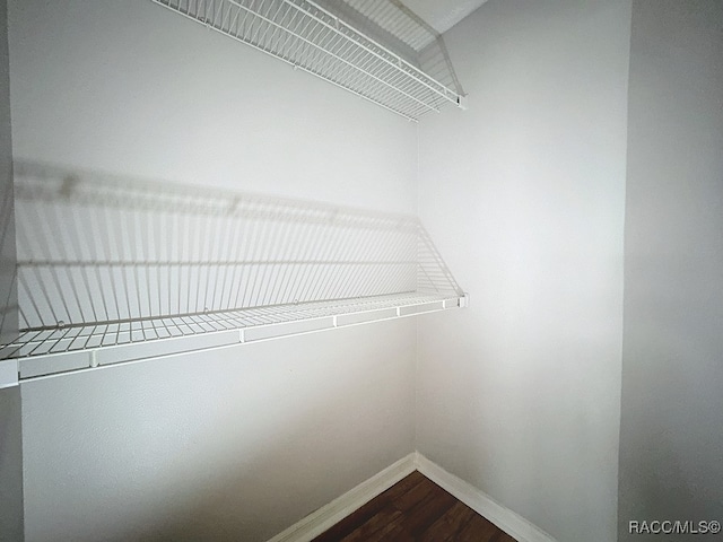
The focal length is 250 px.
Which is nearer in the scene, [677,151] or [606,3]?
[677,151]

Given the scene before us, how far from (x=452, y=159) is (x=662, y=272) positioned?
0.87 m

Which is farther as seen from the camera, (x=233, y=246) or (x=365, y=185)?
(x=365, y=185)

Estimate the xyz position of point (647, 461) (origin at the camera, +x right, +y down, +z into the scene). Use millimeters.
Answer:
(860, 572, 744)

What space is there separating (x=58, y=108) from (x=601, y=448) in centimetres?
189

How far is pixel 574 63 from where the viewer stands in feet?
2.85

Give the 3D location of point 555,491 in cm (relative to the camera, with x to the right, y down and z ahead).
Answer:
(75, 85, 96)

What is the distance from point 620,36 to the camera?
30.4 inches

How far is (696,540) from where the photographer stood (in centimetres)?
65

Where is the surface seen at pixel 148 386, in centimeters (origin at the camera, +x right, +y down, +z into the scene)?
(-65, 35, 76)

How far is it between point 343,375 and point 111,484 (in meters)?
0.79

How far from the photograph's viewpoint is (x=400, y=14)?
114cm

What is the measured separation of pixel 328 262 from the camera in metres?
1.09

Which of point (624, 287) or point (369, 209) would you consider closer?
point (624, 287)

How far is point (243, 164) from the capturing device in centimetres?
88

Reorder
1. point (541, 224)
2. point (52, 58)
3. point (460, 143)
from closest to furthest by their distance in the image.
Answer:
point (52, 58) → point (541, 224) → point (460, 143)

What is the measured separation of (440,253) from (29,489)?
61.6 inches

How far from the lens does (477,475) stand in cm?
118

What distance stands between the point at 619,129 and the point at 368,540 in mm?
1802

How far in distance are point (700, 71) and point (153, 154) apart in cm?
149

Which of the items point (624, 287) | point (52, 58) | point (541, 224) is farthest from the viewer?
point (541, 224)

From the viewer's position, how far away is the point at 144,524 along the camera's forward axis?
76 cm

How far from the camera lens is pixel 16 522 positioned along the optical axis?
568mm
